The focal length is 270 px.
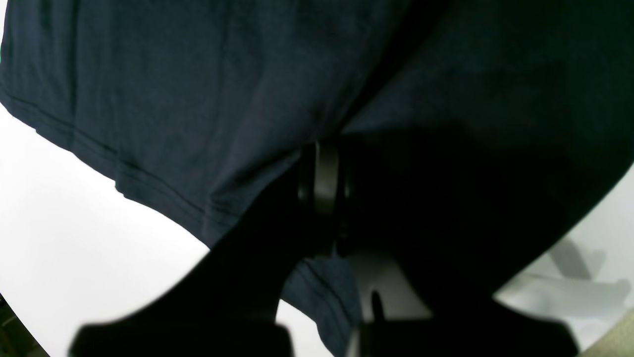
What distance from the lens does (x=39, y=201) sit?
0.202 m

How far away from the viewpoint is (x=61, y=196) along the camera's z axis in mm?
193

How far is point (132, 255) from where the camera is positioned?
191mm

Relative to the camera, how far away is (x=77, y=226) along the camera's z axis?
0.656 feet

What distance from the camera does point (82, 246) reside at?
8.11 inches
